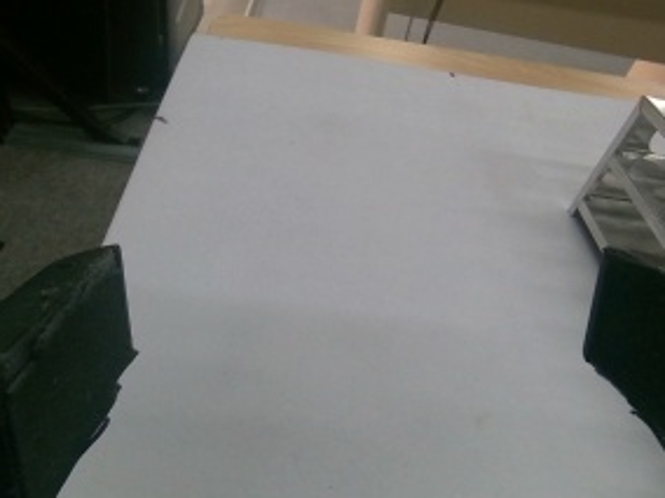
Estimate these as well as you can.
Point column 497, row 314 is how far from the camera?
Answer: 23.1 cm
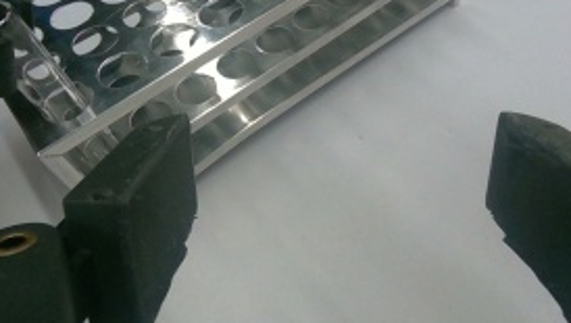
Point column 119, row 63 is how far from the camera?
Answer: 17.9 cm
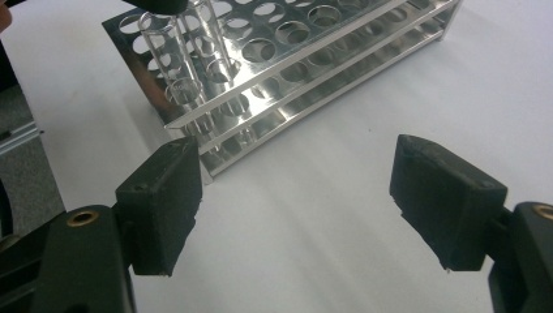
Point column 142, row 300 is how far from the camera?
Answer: 16.7 cm
